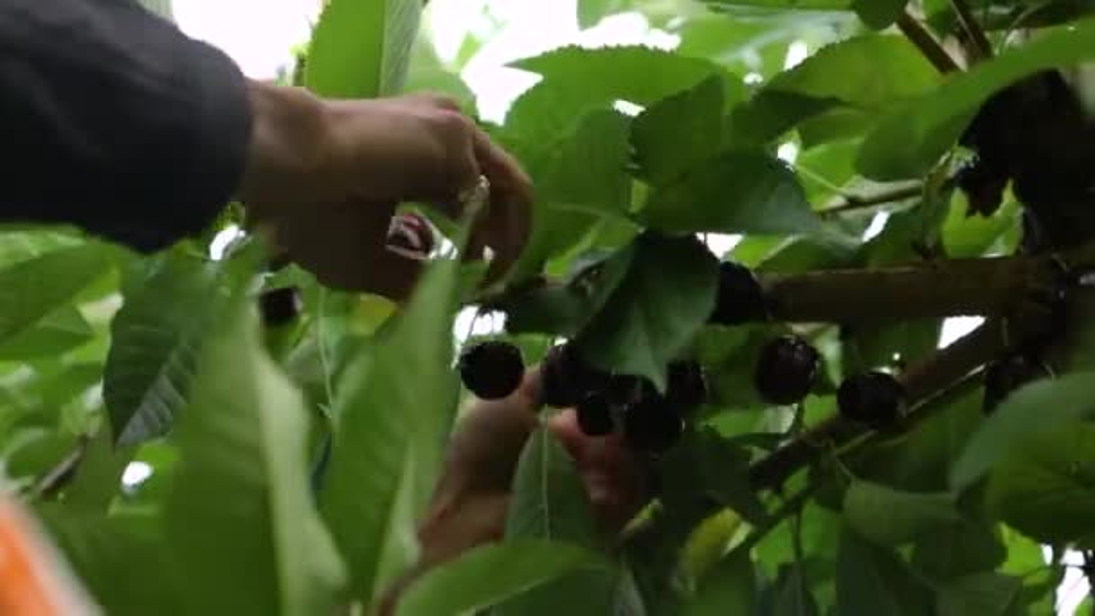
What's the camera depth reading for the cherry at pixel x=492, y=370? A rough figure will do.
38 inches

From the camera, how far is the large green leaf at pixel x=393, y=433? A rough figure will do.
24 inches

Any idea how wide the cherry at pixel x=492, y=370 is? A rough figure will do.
1 inch

